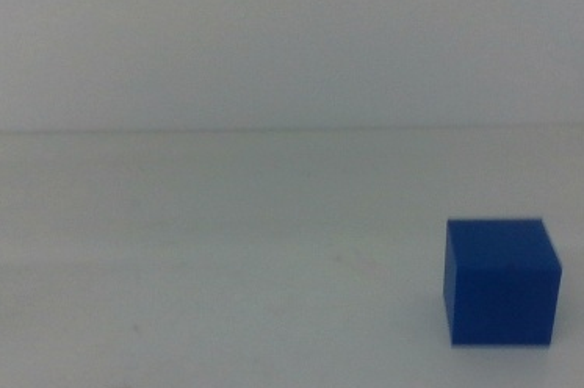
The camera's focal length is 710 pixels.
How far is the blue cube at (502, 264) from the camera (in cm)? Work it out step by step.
Real size ≈ 6.6 cm
Edges: (502, 219), (502, 343)
Apparent size = 343 - 219 = 124 px
Distance = focal length * real size / apparent size = 710 * 6.6 / 124 = 37.8 cm
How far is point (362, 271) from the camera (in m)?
0.440
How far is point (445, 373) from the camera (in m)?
0.362
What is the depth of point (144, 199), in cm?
52.7
